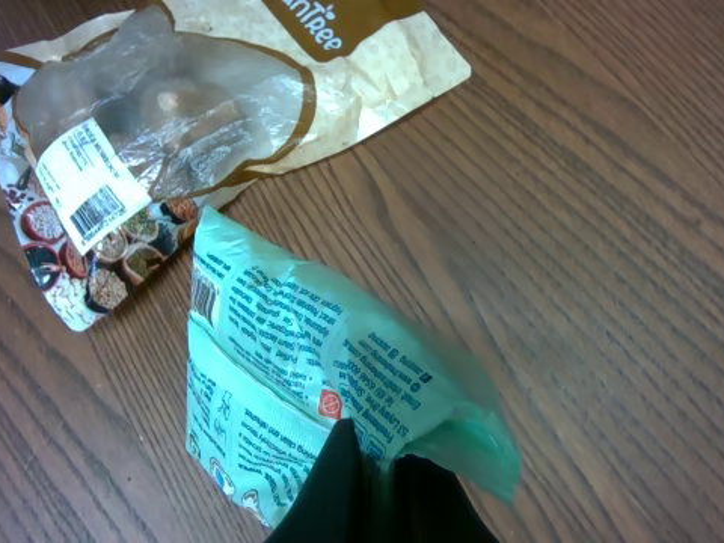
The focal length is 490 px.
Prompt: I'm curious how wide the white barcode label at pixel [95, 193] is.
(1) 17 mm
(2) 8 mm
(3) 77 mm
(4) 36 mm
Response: 4

